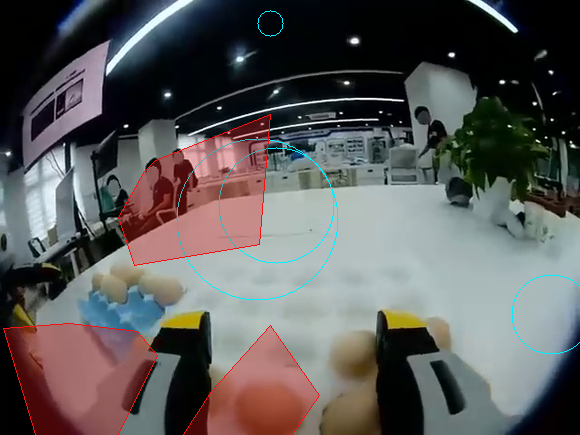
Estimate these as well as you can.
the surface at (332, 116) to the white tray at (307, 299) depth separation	15.5 ft
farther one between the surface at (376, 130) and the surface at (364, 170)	The surface at (376, 130)
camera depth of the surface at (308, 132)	17.1 ft
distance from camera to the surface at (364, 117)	15.8 ft
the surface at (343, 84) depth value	11.5 ft
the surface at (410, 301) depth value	0.6 ft
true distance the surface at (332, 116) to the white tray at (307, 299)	19.3 ft
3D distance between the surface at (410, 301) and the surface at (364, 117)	19.8 ft
